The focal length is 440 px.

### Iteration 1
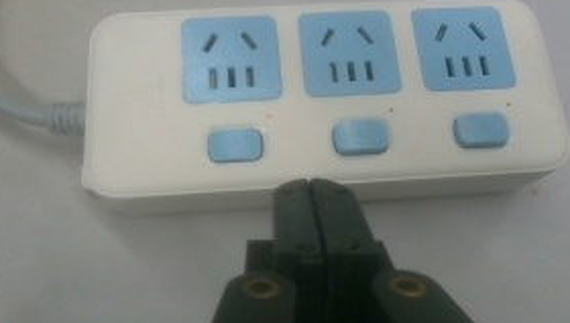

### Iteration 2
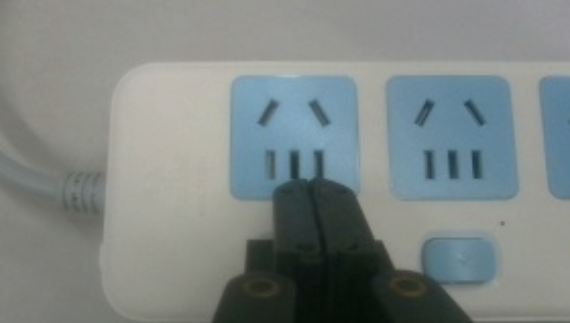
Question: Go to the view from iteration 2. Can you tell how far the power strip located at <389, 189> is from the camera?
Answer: 117 millimeters.

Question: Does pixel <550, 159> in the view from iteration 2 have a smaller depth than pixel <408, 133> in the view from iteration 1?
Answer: Yep.

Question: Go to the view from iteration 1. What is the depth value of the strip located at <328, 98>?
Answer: 154 millimeters.

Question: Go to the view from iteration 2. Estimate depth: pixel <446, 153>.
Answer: 119 millimeters.

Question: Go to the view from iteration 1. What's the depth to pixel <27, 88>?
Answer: 180 millimeters.

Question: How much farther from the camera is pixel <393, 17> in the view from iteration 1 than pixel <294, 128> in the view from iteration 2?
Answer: 48 millimeters.

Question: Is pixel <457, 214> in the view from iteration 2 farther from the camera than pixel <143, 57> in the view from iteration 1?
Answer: Nope.

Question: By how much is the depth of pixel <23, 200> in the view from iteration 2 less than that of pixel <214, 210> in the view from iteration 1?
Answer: 23 millimeters.

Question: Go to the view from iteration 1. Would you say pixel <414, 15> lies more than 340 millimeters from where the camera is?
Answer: Nope.

